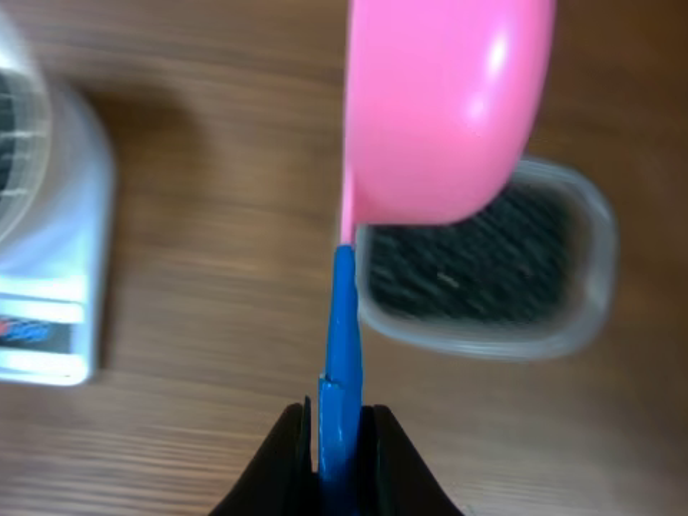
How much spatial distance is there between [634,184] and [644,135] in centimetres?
3.9

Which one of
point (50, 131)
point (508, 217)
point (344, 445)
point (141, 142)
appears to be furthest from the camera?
point (141, 142)

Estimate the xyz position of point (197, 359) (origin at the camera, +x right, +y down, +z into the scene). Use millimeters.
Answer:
(-110, 76, 347)

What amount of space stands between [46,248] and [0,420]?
14.3cm

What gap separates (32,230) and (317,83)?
0.214m

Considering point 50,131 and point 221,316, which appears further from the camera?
point 221,316

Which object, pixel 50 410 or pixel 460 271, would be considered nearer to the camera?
pixel 460 271

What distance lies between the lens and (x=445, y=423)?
357 mm

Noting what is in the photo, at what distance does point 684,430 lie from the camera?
0.366 m

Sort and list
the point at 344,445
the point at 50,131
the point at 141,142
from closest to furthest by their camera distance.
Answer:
1. the point at 344,445
2. the point at 50,131
3. the point at 141,142

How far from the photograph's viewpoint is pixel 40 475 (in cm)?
34.3

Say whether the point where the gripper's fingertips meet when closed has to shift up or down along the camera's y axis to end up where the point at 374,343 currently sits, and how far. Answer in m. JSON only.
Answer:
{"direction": "down", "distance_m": 0.030}

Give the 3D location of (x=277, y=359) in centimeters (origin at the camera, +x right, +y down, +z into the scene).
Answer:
(-5.0, 7.6, 35.0)

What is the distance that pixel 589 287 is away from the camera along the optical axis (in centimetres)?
29.1

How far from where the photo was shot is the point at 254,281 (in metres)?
0.348

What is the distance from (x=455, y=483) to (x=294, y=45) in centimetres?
35.6

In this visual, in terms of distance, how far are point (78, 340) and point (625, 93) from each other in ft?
1.463

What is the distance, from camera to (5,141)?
285mm

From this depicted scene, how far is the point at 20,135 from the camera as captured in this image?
28.6cm

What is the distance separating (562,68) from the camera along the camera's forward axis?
0.356 meters

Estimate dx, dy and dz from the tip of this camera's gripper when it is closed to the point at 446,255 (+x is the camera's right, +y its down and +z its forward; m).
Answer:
(0.068, -0.036, 0.208)

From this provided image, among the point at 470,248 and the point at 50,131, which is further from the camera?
the point at 470,248

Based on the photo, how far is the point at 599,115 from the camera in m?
0.358

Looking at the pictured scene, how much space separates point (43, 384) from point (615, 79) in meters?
0.492

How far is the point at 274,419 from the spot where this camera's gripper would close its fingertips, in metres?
0.275

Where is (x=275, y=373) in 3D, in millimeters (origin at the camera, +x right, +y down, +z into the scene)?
(-51, 87, 350)

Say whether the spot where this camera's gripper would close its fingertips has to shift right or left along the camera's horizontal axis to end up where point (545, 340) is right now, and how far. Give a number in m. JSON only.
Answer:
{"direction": "right", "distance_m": 0.128}
